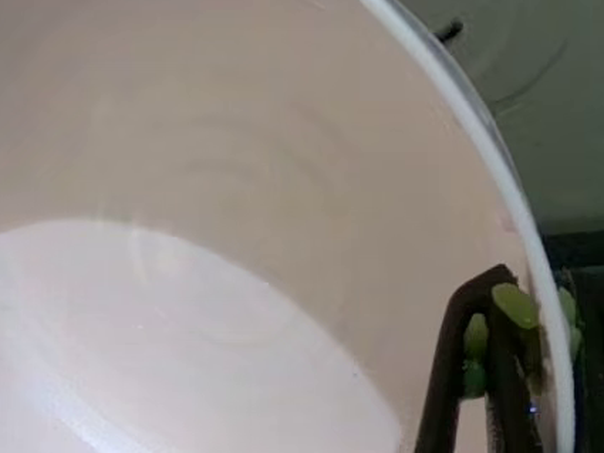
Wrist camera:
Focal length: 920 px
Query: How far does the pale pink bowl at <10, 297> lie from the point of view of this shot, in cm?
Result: Somewhere near 21.1 centimeters.
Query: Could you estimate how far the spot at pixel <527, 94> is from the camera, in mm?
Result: Close to 207 millimeters.
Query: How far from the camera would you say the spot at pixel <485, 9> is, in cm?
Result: Somewhere near 19.9 centimeters.
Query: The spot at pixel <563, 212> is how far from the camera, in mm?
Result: It's about 226 millimeters away.
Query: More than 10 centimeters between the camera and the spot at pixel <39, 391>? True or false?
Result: True
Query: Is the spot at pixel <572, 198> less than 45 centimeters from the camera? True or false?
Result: True
